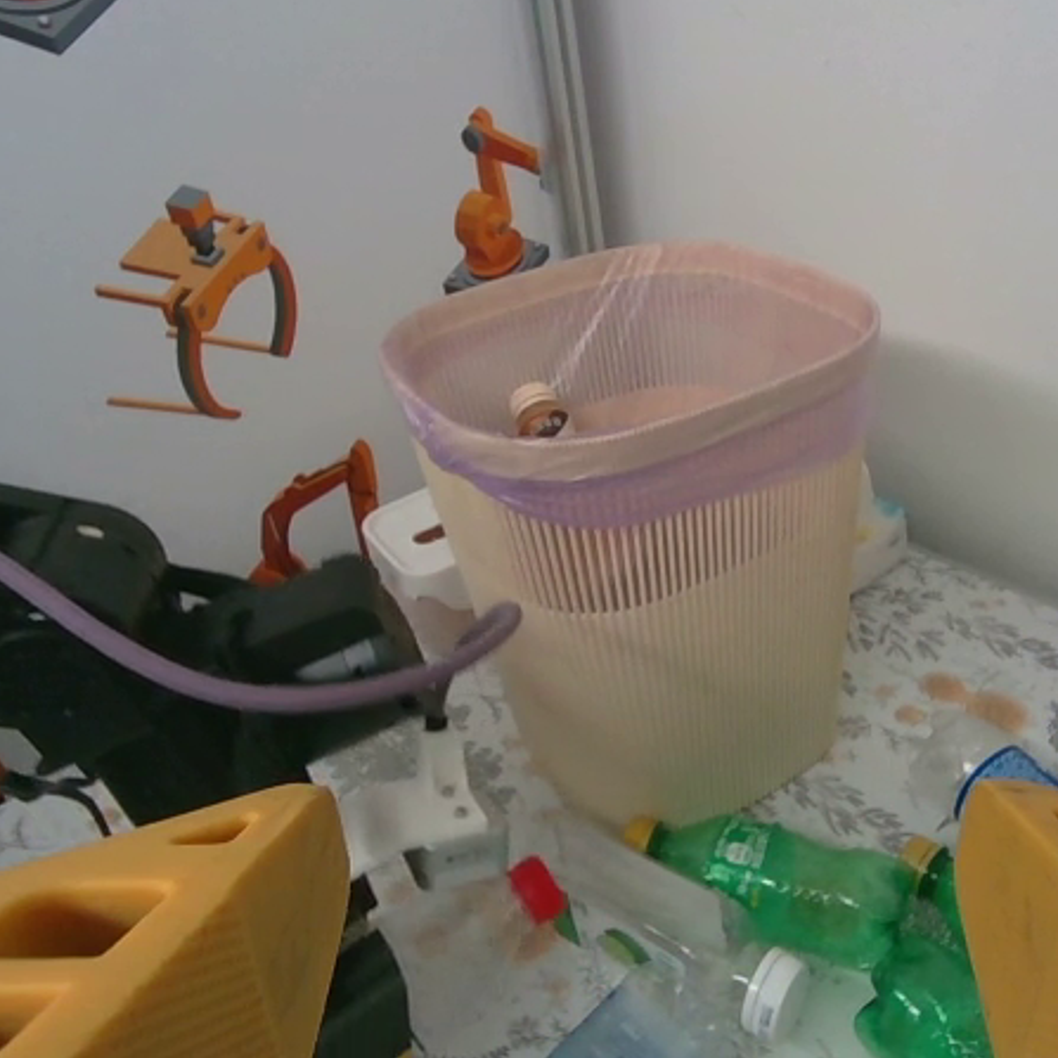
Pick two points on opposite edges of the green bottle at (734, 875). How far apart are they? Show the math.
Actual size: about 14.4 cm
Edges: (643, 851), (901, 919)
Size in pixels = sqrt((901 - 643)^2 + (919 - 851)^2) = 267 px
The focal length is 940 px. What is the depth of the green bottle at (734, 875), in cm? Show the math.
Depth = focal length * actual size / size in pixels = 940 * 14.4 / 267 = 50.7 cm
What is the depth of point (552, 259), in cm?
95.5
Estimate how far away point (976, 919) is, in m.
0.090
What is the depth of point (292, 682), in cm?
35.1
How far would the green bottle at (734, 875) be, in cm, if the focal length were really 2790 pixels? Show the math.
Depth = focal length * actual size / size in pixels = 2790 * 14.4 / 267 = 150.5 cm
